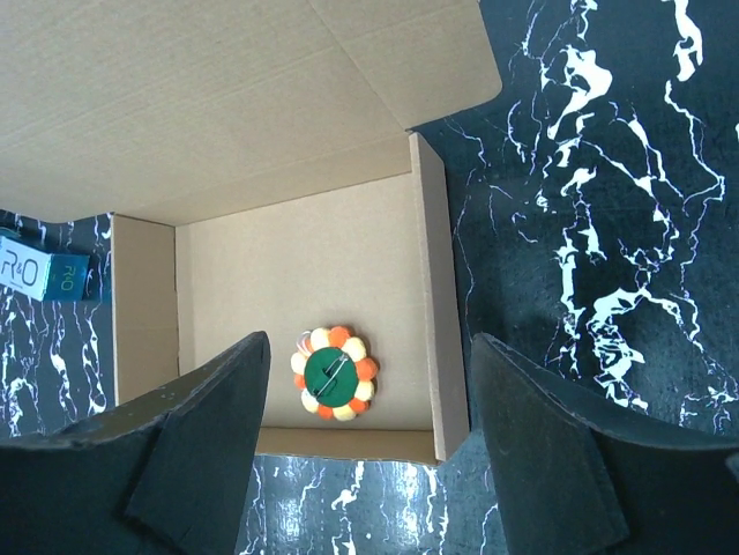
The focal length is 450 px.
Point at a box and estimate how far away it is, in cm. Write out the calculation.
Location: (47, 276)
Edges: (30, 296), (44, 252)
Size in the image = sqrt((44 - 30)^2 + (296 - 252)^2) = 46 px
Real size ≈ 4.7 cm
Distance from the camera = focal length * real size / size in the image = 450 * 4.7 / 46 = 46.0 cm
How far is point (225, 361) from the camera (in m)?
0.12
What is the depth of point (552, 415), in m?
0.08
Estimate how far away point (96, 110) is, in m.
0.20
